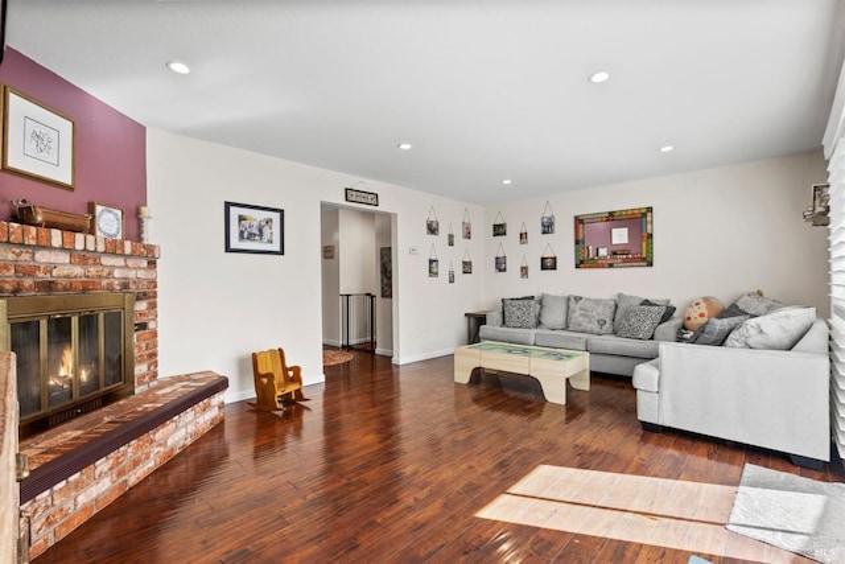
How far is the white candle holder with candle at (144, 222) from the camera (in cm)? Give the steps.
Opposite edges: (144, 205), (144, 243)
Real span ≈ 30.1 cm
Apparent span = 243 - 205 = 38 px
Focal length ≈ 400 px
Distance = focal length * real span / apparent span = 400 * 30.1 / 38 = 316.8 cm
